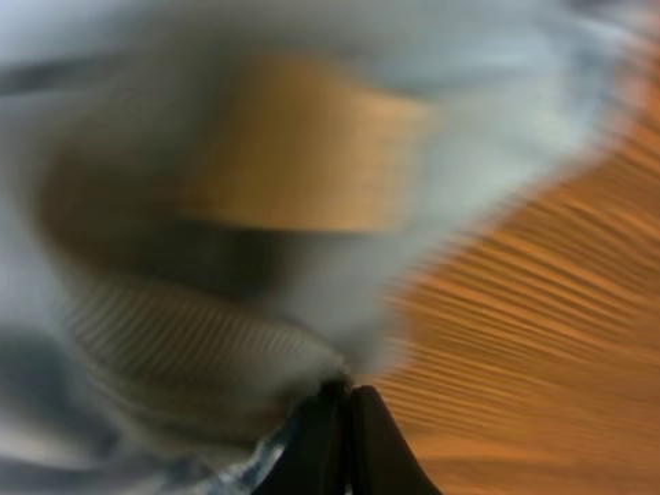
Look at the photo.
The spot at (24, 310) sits 11.9 cm from the camera.
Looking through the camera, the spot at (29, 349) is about 12.2 cm away.
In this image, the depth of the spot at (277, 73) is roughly 11.1 cm.
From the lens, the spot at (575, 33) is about 11.9 cm away.
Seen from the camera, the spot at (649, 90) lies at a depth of 12.8 cm.
